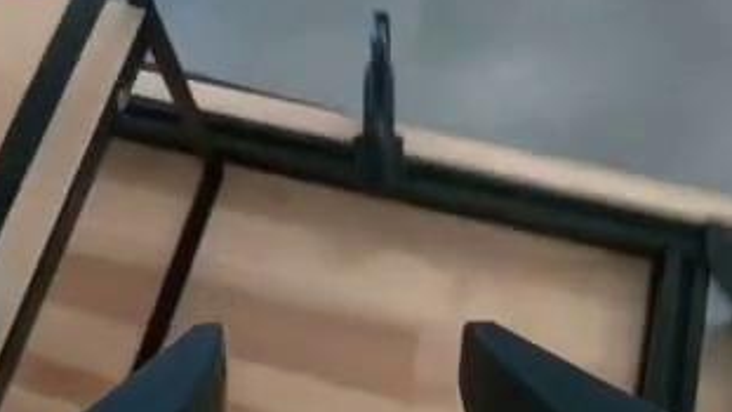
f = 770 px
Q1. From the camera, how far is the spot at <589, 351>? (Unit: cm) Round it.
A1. About 38 centimeters.

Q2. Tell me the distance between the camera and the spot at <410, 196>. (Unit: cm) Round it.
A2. 39 centimeters, roughly.

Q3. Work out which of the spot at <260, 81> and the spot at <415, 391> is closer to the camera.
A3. The spot at <415, 391>, I think.

